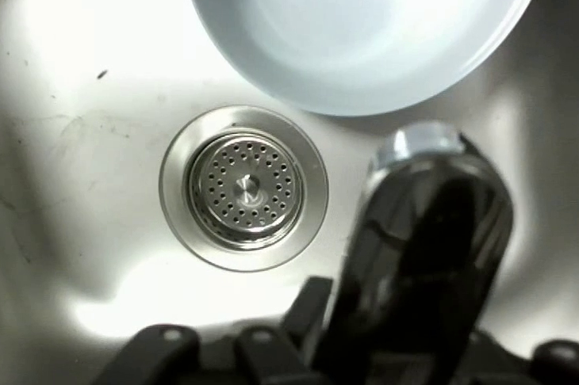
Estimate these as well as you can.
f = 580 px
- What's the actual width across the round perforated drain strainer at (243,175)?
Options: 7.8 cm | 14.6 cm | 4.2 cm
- 7.8 cm
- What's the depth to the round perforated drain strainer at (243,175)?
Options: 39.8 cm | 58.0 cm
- 39.8 cm
